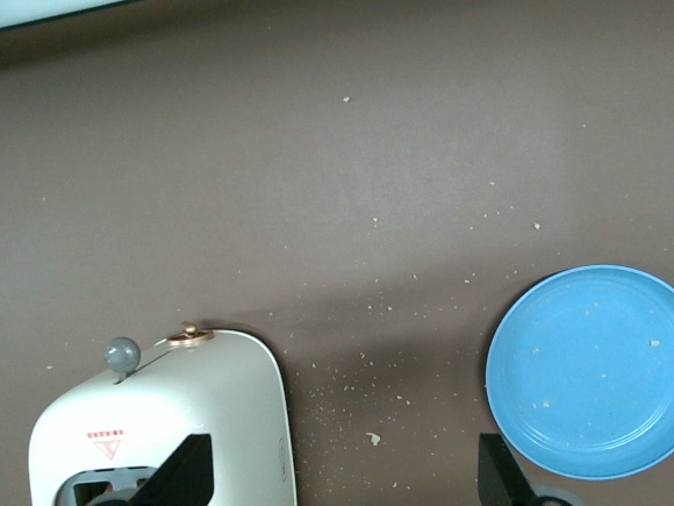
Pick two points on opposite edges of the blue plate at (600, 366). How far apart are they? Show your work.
Actual span ≈ 19.7 cm
Opposite edges: (599, 265), (599, 478)
Span in the image = 478 − 265 = 213 px
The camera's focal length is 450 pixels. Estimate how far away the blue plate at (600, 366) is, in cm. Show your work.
Distance from the camera = focal length × actual span ÷ span in the image = 450 × 19.7 ÷ 213 = 41.6 cm
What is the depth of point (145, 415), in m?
0.276
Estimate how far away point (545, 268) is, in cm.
41.7
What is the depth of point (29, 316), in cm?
43.9
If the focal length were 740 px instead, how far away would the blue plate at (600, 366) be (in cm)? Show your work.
Distance from the camera = focal length × actual span ÷ span in the image = 740 × 19.7 ÷ 213 = 68.4 cm
